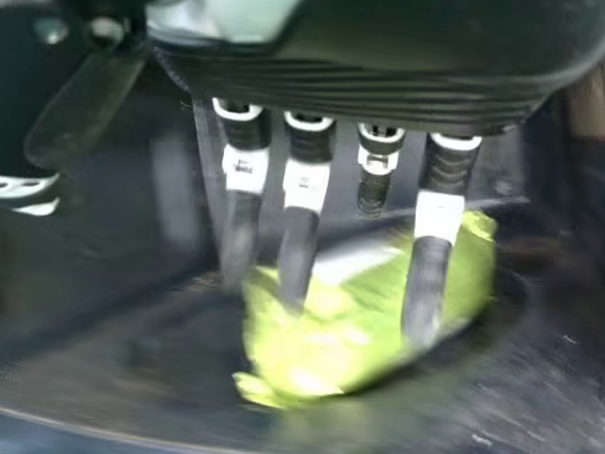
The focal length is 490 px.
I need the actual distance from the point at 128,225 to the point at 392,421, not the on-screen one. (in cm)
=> 28.6 cm
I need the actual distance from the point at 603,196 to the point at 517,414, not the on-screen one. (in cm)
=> 12.7 cm
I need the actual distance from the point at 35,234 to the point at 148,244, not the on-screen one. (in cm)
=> 11.2 cm
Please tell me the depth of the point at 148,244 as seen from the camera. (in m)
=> 0.389 m
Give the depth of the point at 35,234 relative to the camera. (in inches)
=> 11.3 in
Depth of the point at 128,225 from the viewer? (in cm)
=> 37.2 cm
